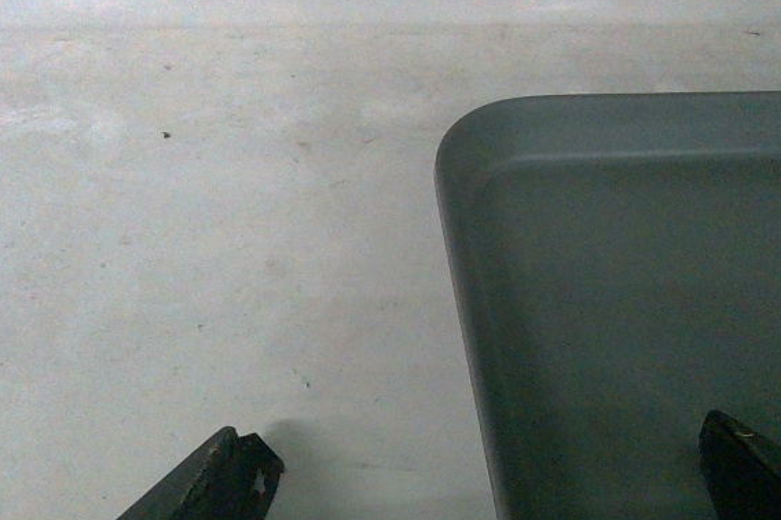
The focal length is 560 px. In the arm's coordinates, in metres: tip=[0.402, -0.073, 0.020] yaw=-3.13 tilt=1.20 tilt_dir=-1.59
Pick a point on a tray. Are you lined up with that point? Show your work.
Tray: pixel (656, 277)
Spot straight below the gripper: (462, 451)
Error right in the image ~ 0.050 m
Error up in the image ~ 0.045 m
Image right, in the arm's axes = (cos(yaw), sin(yaw)) = (cos(-3.13), sin(-3.13)) = (-1.000, -0.012)
Image up, in the arm's axes = (-sin(yaw), cos(yaw)) = (0.012, -1.000)
Move = error right * image right + error up * image up = 0.050 * (-1.000, -0.012) + 0.045 * (0.012, -1.000) = (-0.049, -0.046) m
Goal = tip + move = (0.402, -0.073) + (-0.049, -0.046) = (0.353, -0.119) m
Distance to move = sqrt((-0.049)**2 + (-0.046)**2) = 0.067 m
Lined up (within 0.02 m)? 0.067 >= 0.02, so no
